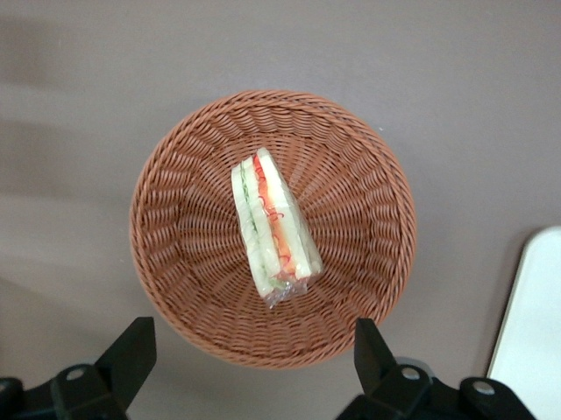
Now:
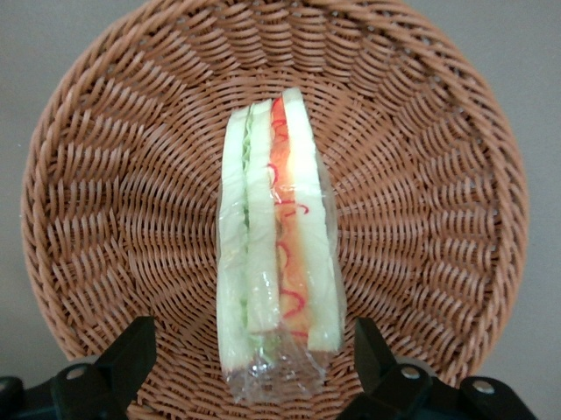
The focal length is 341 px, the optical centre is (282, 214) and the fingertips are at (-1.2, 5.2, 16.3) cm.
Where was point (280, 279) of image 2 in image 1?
[277, 251]
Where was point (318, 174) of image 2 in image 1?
[285, 195]
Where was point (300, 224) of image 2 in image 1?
[281, 223]
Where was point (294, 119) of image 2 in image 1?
[266, 166]
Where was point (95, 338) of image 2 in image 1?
[174, 301]
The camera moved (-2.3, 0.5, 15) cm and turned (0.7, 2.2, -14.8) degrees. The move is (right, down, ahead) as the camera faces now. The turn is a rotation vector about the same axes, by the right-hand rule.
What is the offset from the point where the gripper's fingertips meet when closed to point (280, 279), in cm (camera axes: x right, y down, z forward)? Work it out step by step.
Same point in image 1: (277, 251)
Lens distortion: small
Without the rotation = (277, 251) rotated by (-0.7, -2.2, 14.8) degrees = (254, 251)
Shift in y = 251 - 279 = -28 px
Pixels from centre = 251 - 214 = 37 px
Depth = (focal length * move down - pixels from centre * move ahead) / shift = (341 * 0.5 - 37 * 15) / (-28) = (170.5 - 555) / (-28) = -384.5 / (-28) = 13.7 cm
Right of the camera = (x - centre x) * depth / focal length = (280 - 282) * 13.7 / 341 = -0.1 cm
Down from the camera = (y - centre y) * depth / focal length = (279 - 214) * 13.7 / 341 = 2.6 cm
From the fingertips = (right, down, depth) - fingertips = (-0.1, 2.6, 13.7) - (-1.2, 5.2, 16.3) = (1.1, -2.6, -2.6) cm
Is that point where the fingertips would close? no
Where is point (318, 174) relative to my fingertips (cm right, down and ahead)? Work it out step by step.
Same point in image 1: (285, 195)
Lens distortion: small
Without the rotation = (285, 195) rotated by (-0.7, -2.2, 14.8) degrees = (276, 199)
Shift in x = 276 - 318 = -42 px
Pixels from centre = 276 - 282 = -6 px
Depth = (focal length * move right - pixels from centre * move ahead) / shift = (341 * (-2.3) - (-6) * 15) / (-42) = (-784.3 - (-90)) / (-42) = -694.3 / (-42) = 16.5 cm
Right of the camera = (x - centre x) * depth / focal length = (318 - 282) * 16.5 / 341 = 1.7 cm
Down from the camera = (y - centre y) * depth / focal length = (174 - 214) * 16.5 / 341 = -1.9 cm
From the fingertips = (right, down, depth) - fingertips = (1.7, -1.9, 16.5) - (-1.2, 5.2, 16.3) = (2.9, -7.1, 0.2) cm
Is that point where the fingertips would close? no
